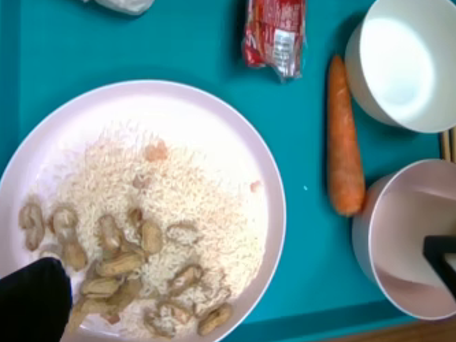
**Question:** closer to the fingertips — the bowl at pixel <412, 58> or the tray at pixel <69, 48>?
**Answer:** The tray

**Question:** quick one: gripper goes right, does it move toward the plate at pixel <141, 108>? True or false?
**Answer:** False

**Question:** The plate at pixel <141, 108> remains still. In the picture, must the tray at pixel <69, 48> travel down or up to get to it?
**Answer:** Down

**Question:** gripper goes 10 inches forward, fingertips short of the plate at pixel <141, 108>? True or false?
**Answer:** False

